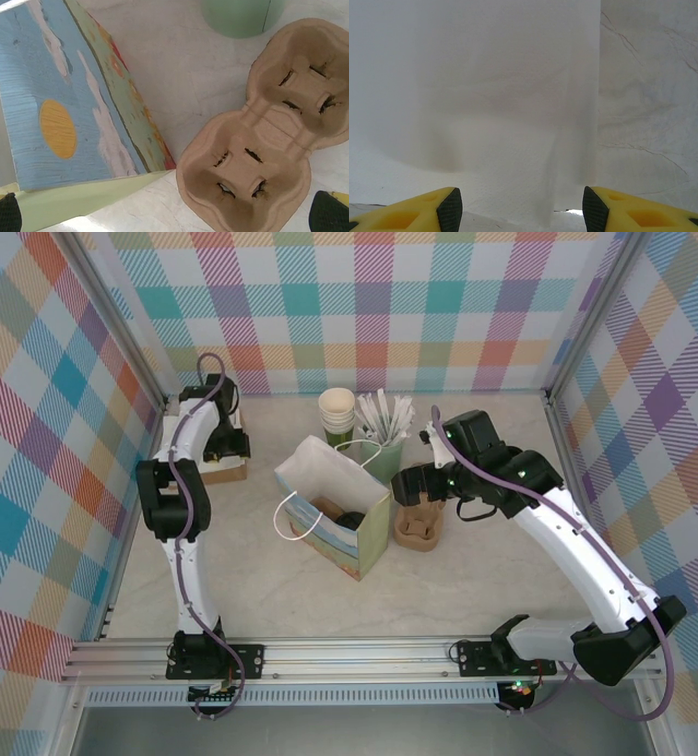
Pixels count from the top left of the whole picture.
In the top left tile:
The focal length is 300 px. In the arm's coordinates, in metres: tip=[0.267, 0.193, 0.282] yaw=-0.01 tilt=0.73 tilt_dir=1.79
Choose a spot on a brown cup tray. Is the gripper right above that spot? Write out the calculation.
Brown cup tray: at (280, 142)
Where the gripper would land: (207, 185)
Gap right in the image ≈ 0.069 m
Gap up in the image ≈ 0.037 m
Image right, in the arm's axes = (cos(yaw), sin(yaw)) = (cos(-0.01), sin(-0.01)) = (1.000, -0.010)
Image up, in the arm's axes = (-sin(yaw), cos(yaw)) = (0.010, 1.000)
Move = gap right · image right + gap up · image up = 0.069 · (1.000, -0.010) + 0.037 · (0.010, 1.000) = (0.069, 0.036) m
Target = tip + move = (0.267, 0.193) + (0.069, 0.036) = (0.336, 0.229) m
Distance to move = √(0.069² + 0.036²) = 0.078 m
Lined up (within 0.02 m)? 0.078 ≥ 0.02, so no
